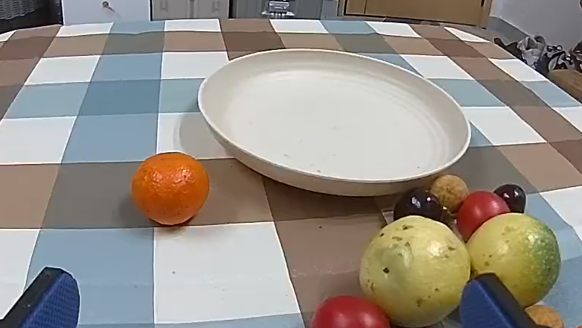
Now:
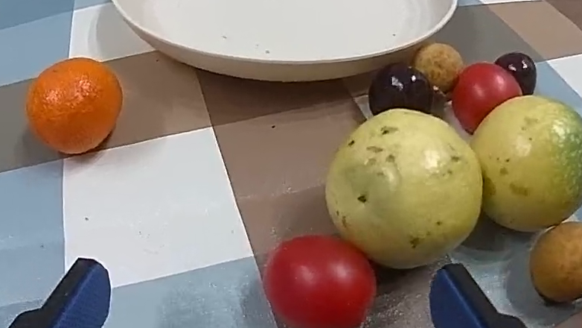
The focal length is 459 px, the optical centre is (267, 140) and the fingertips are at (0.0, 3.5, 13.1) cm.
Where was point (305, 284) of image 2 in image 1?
[340, 327]
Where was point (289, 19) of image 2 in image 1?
[336, 147]
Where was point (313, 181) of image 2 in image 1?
[349, 267]
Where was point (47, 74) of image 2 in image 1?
[155, 159]
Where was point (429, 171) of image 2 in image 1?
[433, 254]
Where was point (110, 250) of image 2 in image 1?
[189, 296]
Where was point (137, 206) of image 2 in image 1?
[213, 269]
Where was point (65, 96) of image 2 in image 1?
[171, 179]
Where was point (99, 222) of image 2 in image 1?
[183, 276]
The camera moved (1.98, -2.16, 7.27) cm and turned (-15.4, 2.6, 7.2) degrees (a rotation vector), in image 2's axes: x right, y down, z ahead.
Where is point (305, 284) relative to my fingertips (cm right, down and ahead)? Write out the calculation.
Match in image 1: (340, 327)
Lens distortion: too large to triangulate
Depth by eye: about 14.1 cm
Right of the camera: about 1.2 cm
Down from the camera: about 4.6 cm
Offset = (right, down, depth) - fingertips = (1.2, 4.6, 14.1) - (0.0, 3.5, 13.1) = (1.2, 1.1, 1.0) cm
Between the fingers? maybe
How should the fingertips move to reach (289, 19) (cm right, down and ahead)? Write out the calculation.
Match in image 1: (336, 147)
Lens distortion: small
With the camera's turn undone = (336, 147) rotated by (15.4, -2.6, -7.2) degrees = (309, 14)
Shift in x = 309 - 289 = 20 px
Pixels from centre = 309 - 267 = 42 px
Depth = (focal length * move right - pixels from centre * move ahead) / shift = (459 * 1.98 - 42 * 7.27) / 20 = (908.82 - 305.34) / 20 = 603.48 / 20 = 30.2 cm
Right of the camera = (x - centre x) * depth / focal length = (289 - 267) * 30.2 / 459 = 1.4 cm
Down from the camera = (y - centre y) * depth / focal length = (19 - 140) * 30.2 / 459 = -8.0 cm
Offset = (right, down, depth) - fingertips = (1.4, -8.0, 30.2) - (0.0, 3.5, 13.1) = (1.4, -11.5, 17.1) cm
Between the fingers? no
